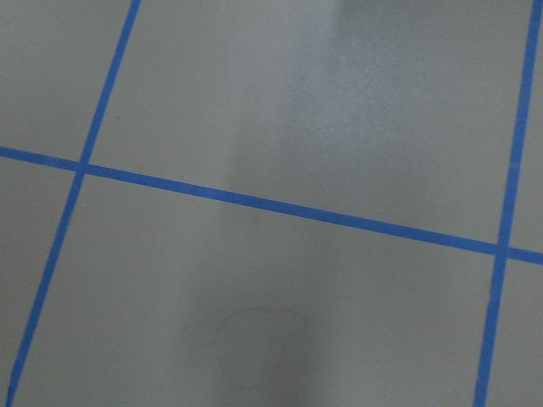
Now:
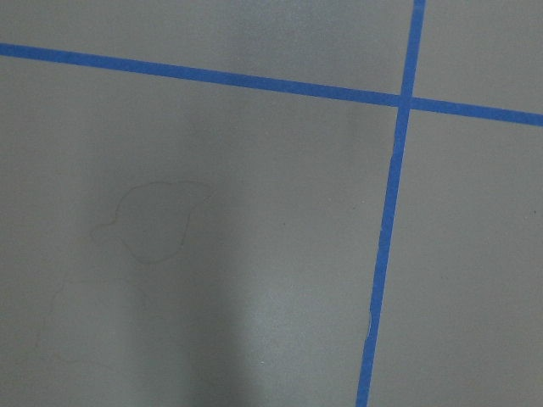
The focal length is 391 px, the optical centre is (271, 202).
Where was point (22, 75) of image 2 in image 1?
[152, 202]
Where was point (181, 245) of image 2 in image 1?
[275, 372]
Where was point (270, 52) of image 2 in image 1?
[371, 196]
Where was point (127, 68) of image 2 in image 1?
[242, 202]
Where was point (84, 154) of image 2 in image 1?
[195, 275]
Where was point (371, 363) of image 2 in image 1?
out of view
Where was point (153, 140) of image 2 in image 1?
[258, 267]
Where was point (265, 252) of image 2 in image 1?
[357, 389]
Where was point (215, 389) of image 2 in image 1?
out of view
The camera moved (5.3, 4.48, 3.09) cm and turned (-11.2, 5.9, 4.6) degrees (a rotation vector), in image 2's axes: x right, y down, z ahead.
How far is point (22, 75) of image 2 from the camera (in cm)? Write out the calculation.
Match in image 1: (152, 202)
Lens distortion: small
Corrected for the turn = (152, 202) rotated by (11.2, -5.9, -4.6) degrees = (101, 135)
Disparity in x = 101 − 22 = 79 px
Pixels from centre = 101 − 271 = -170 px
Depth = (focal length × move right − pixels from centre × move ahead) ÷ disparity = (391 × 5.3 − (-170) × 3.09) ÷ 79 = (2072.3 − (-525.3)) ÷ 79 = 2597.6 ÷ 79 = 32.9 cm
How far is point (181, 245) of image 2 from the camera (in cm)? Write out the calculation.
Match in image 1: (275, 372)
Lens distortion: small
Corrected for the turn = (275, 372) rotated by (11.2, -5.9, -4.6) degrees = (245, 288)
Disparity in x = 245 − 181 = 64 px
Pixels from centre = 245 − 271 = -26 px
Depth = (focal length × move right − pixels from centre × move ahead) ÷ disparity = (391 × 5.3 − (-26) × 3.09) ÷ 64 = (2072.3 − (-80.34)) ÷ 64 = 2152.64 ÷ 64 = 33.6 cm
